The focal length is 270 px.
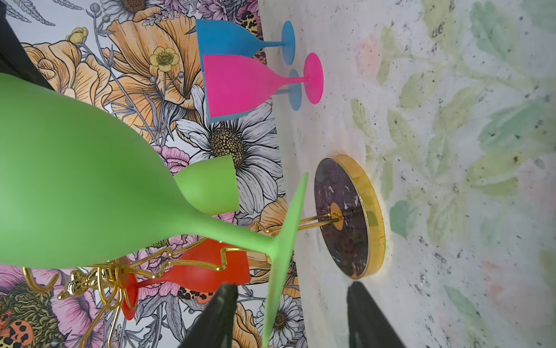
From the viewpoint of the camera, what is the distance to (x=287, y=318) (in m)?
0.772

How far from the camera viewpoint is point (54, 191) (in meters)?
0.105

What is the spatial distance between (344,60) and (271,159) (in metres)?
0.433

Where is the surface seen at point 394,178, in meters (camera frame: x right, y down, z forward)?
(0.120, 0.004, 0.275)

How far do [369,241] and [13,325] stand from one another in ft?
2.482

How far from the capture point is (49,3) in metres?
0.597

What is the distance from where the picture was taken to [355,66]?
304 millimetres

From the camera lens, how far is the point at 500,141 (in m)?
0.167

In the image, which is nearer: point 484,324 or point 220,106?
point 484,324

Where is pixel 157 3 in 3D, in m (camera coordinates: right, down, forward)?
(-0.295, -0.394, 0.646)

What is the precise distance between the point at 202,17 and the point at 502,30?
2.249 ft

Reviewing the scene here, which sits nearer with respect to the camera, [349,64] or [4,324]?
[349,64]

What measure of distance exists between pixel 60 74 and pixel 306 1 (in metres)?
0.572

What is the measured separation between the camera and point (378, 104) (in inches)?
10.91

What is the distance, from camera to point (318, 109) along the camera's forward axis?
42.8 cm

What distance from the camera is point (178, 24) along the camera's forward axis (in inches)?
26.00

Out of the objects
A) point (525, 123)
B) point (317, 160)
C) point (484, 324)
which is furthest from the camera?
point (317, 160)
